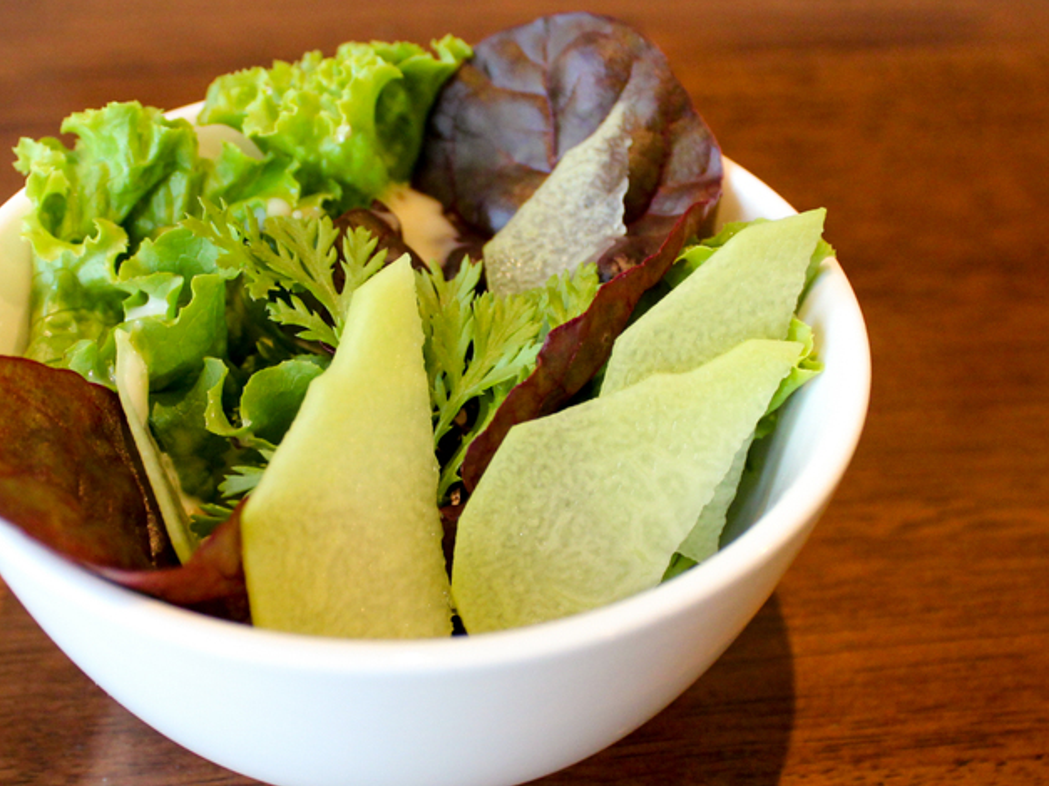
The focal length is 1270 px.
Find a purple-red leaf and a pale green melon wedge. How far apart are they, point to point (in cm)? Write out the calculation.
Purple-red leaf: at (59, 474), depth ≈ 16.8 cm
Pale green melon wedge: at (357, 487), depth ≈ 16.8 cm
Difference across the image ≈ 3.9 cm
Depth difference = 16.8 − 16.8 = 0.0 cm
Straight-line distance = √(difference across the image² + depth difference²) = √(3.9² + 0.0²) = 3.9 cm
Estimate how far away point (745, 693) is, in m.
0.217
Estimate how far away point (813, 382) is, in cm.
19.1
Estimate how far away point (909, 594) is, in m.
0.237
